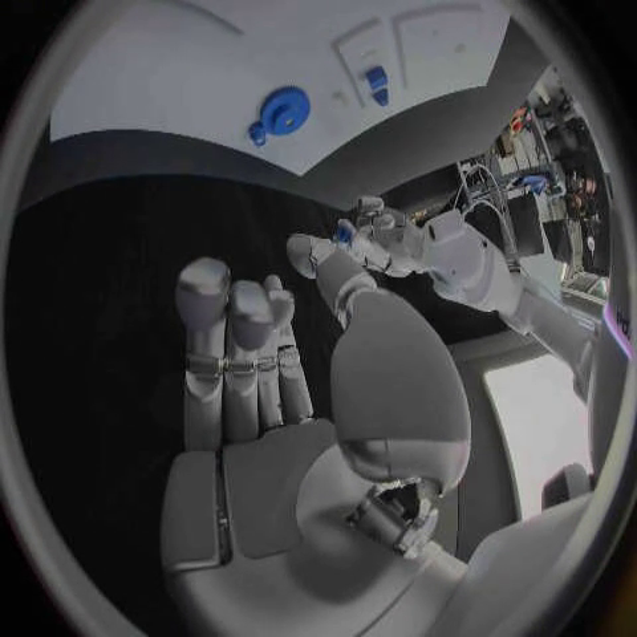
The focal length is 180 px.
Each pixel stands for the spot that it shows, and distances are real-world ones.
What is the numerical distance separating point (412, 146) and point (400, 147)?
36 millimetres

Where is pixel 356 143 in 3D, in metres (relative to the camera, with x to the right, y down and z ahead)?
(0.079, -0.268, 0.278)

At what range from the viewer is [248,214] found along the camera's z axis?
31.5 centimetres

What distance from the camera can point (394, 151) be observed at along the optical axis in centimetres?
33.4

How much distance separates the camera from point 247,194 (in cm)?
29.8

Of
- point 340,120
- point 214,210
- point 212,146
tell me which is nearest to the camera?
point 212,146

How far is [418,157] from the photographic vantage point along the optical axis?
37.4cm

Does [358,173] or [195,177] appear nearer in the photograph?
[195,177]

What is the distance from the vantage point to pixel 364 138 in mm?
266

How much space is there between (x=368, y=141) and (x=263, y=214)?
0.246 m

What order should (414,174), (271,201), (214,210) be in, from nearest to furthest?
(214,210) → (271,201) → (414,174)

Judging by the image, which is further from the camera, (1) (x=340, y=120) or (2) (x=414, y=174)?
(2) (x=414, y=174)

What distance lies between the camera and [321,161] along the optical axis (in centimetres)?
30.5

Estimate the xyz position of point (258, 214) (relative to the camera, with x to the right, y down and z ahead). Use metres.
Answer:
(-0.117, -0.170, 0.334)

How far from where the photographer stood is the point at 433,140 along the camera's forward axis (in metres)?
0.291

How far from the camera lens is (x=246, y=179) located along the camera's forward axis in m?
0.271

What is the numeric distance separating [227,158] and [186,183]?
69 mm

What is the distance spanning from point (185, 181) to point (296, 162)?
18.8 cm

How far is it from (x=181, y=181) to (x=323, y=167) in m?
0.275

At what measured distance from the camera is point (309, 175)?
0.347 metres

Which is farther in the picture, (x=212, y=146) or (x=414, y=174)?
(x=414, y=174)

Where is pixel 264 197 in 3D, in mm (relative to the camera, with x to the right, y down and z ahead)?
(-106, -204, 336)

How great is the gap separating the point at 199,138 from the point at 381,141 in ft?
1.079
